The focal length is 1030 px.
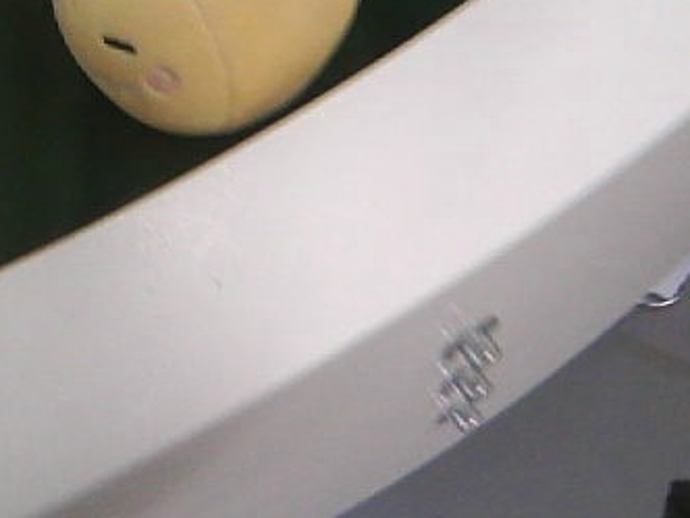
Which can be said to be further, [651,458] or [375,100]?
[651,458]

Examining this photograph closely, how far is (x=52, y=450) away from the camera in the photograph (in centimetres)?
19.3

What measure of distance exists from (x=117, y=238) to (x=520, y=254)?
83 millimetres

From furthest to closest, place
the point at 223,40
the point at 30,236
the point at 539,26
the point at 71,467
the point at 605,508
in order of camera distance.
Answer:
the point at 605,508 > the point at 30,236 > the point at 223,40 > the point at 539,26 > the point at 71,467

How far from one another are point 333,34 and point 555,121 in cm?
8.6

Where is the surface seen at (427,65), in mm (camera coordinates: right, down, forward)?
(17, -41, 219)

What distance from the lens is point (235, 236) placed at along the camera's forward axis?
8.14 inches

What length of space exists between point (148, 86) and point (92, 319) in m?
0.09

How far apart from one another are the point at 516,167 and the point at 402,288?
3.5cm

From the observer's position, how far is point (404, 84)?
218mm

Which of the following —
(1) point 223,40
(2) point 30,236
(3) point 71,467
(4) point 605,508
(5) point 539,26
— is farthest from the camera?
(4) point 605,508

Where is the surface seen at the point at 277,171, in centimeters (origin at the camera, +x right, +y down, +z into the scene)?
(-1.4, -1.8, 21.2)

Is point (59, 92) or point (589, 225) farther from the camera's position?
point (59, 92)

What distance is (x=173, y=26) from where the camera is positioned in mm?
253

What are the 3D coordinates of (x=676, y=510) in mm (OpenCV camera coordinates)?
(34, 26, 107)

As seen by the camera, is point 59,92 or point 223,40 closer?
point 223,40

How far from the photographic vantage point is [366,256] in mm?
206

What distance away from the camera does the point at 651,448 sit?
99.5 centimetres

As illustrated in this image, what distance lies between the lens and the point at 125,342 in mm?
200

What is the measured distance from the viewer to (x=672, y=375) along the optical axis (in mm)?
1015

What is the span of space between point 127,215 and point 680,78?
11.9cm

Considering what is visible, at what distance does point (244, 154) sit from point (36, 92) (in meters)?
0.15

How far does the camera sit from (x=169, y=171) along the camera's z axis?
310 millimetres
